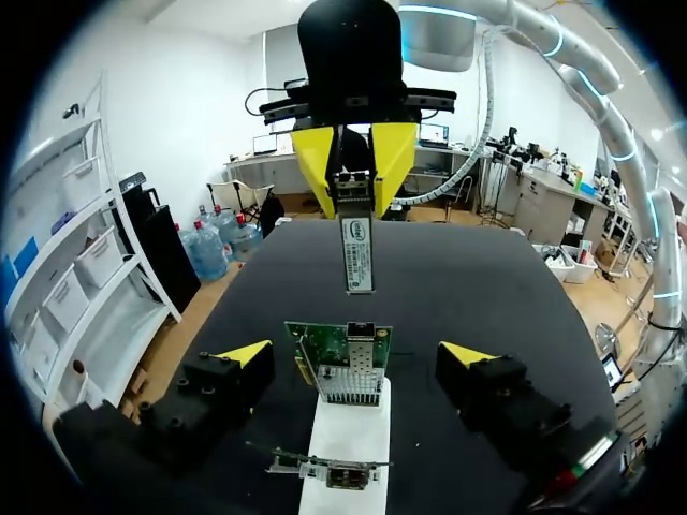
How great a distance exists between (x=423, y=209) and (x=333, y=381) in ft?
8.48

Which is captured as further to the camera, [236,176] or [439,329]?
[236,176]

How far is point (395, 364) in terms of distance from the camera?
25.7 centimetres

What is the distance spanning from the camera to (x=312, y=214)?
2712mm

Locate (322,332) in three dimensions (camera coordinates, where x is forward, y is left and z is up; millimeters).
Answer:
(134, 19, -43)

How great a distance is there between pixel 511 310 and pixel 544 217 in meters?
1.67

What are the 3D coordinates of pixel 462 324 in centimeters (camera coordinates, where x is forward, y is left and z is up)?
(29.8, -15.9, -9.2)

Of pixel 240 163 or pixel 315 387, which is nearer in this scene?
pixel 315 387

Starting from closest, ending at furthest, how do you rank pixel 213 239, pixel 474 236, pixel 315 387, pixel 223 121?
pixel 315 387 → pixel 474 236 → pixel 213 239 → pixel 223 121

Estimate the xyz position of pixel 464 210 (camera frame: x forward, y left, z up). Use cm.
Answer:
(249.5, -135.3, 63.4)

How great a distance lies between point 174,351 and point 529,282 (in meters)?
1.71

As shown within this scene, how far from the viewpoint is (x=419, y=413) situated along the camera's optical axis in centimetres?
20.1

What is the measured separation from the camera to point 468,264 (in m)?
0.41

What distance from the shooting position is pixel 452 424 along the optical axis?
0.601 ft

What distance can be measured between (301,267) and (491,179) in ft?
7.91

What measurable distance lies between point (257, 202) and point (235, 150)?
106.6 centimetres

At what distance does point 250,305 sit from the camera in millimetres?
347

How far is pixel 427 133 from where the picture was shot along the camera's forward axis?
2125mm

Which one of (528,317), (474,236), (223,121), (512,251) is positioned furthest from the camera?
(223,121)

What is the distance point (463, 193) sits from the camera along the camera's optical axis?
175.5 cm

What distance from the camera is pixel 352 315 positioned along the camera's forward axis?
1.071 ft

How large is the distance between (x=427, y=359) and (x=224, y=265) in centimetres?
179.1

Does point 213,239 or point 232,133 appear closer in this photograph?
point 213,239
